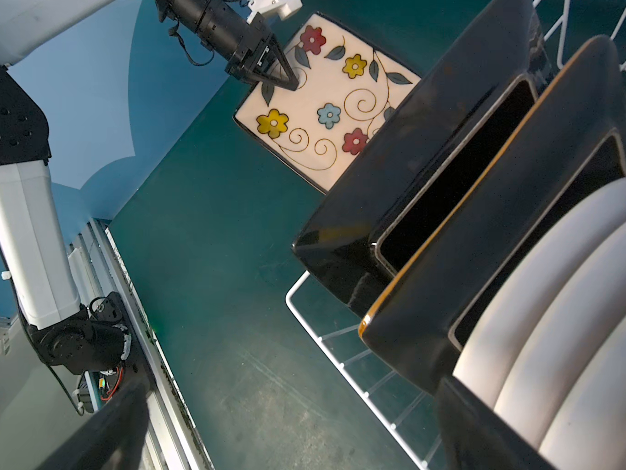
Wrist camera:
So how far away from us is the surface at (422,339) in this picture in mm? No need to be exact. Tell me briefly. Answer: Maybe 177 mm.
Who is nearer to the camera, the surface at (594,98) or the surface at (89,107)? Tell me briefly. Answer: The surface at (594,98), I think.
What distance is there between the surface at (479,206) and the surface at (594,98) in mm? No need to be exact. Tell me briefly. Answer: 81 mm
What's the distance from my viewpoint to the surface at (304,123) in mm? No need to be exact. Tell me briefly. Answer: Depth: 458 mm.
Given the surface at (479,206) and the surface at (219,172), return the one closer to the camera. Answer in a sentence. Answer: The surface at (479,206) is closest.
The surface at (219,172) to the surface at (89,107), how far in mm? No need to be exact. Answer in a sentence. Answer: It's about 284 mm.
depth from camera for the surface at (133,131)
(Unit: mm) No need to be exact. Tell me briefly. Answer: Depth: 620 mm.
